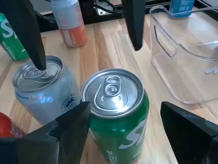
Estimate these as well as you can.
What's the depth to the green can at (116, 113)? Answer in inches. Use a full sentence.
The distance between the lens and the green can at (116, 113) is 4.3 inches.

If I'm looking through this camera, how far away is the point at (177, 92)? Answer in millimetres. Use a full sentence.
The point at (177, 92) is at a depth of 267 millimetres.

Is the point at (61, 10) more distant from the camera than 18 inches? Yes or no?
no

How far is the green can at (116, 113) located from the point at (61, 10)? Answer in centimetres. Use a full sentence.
The distance from the green can at (116, 113) to the point at (61, 10) is 30.9 centimetres.

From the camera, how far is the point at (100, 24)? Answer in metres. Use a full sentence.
From where the picture was taken, the point at (100, 24) is about 0.487 metres away.

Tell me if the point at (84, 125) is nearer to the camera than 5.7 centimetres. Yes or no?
no

